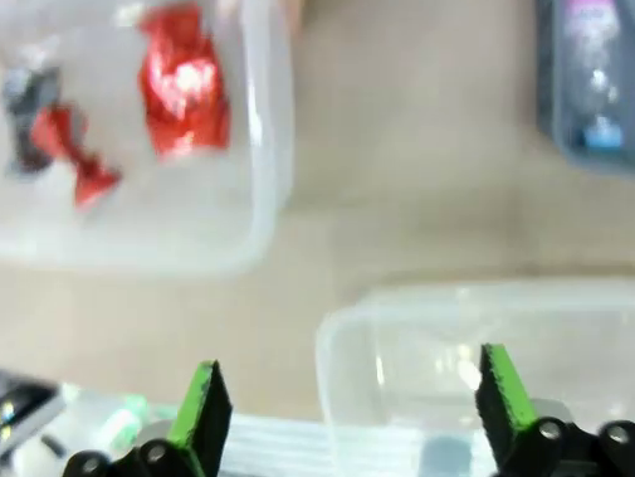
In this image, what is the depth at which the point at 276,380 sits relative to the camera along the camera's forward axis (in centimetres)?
49.8

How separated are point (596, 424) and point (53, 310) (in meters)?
0.717

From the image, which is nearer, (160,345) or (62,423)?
(160,345)

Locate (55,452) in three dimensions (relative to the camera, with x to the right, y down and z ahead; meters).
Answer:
(-0.444, 0.351, 0.618)

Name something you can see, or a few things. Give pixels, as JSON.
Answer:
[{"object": "basket", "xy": [565, 136]}, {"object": "clear tub", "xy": [351, 324]}]

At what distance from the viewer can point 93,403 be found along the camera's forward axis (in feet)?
2.447

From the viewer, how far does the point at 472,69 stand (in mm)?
358

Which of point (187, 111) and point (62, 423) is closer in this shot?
point (187, 111)

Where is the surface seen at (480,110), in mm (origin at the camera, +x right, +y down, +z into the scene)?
(139, -111, 364)

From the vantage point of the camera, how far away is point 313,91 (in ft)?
1.316

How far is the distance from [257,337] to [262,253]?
3.88 inches

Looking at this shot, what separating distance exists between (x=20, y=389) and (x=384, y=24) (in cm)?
245.1

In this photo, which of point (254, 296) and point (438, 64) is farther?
point (254, 296)

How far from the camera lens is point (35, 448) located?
0.605 meters

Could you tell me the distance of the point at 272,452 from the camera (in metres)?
0.723

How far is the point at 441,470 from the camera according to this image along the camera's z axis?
464 millimetres

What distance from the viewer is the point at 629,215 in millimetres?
345

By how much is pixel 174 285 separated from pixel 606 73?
1.593ft
